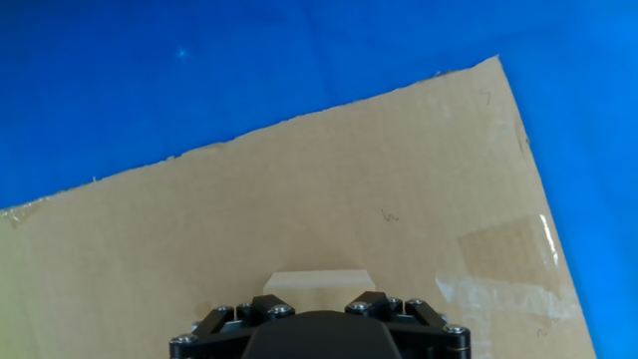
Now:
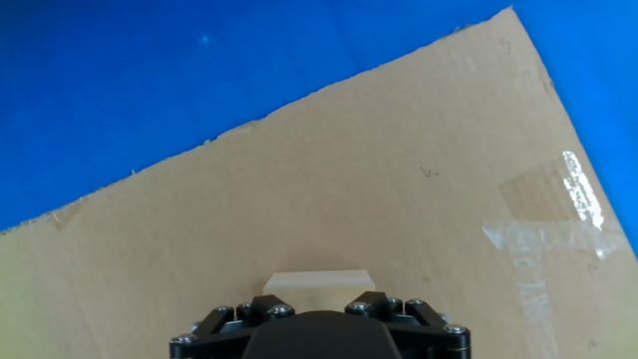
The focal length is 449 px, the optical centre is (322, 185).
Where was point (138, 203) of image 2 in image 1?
[95, 211]
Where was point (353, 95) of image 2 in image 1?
[323, 128]
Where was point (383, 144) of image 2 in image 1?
[347, 181]
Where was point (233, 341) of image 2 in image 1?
on the gripper
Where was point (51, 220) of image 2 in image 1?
[8, 217]
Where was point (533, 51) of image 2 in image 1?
[513, 105]
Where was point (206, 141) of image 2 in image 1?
[170, 157]
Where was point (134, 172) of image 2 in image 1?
[95, 179]
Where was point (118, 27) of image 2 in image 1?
[97, 31]
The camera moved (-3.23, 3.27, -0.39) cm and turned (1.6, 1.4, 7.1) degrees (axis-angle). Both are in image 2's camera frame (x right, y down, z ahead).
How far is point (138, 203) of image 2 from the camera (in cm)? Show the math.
Same point in image 1: (95, 211)
Lens distortion: small
Corrected for the turn = (95, 211) rotated by (-1.6, -1.4, -7.1) degrees = (86, 253)
Shift in x = 86 - 138 = -52 px
Pixels from centre = 86 - 322 = -236 px
Depth = (focal length · move right - pixels from centre · move ahead) / shift = (449 · (-3.23) - (-236) · (-0.39)) / (-52) = (-1450.27 - 92.04) / (-52) = -1542.31 / (-52) = 29.7 cm
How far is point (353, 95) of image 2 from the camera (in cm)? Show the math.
Same point in image 1: (323, 128)
Lens distortion: small
Corrected for the turn = (323, 128) rotated by (-1.6, -1.4, -7.1) degrees = (306, 142)
Shift in x = 306 - 353 = -47 px
Pixels from centre = 306 - 322 = -16 px
Depth = (focal length · move right - pixels from centre · move ahead) / shift = (449 · (-3.23) - (-16) · (-0.39)) / (-47) = (-1450.27 - 6.24) / (-47) = -1456.51 / (-47) = 31.0 cm
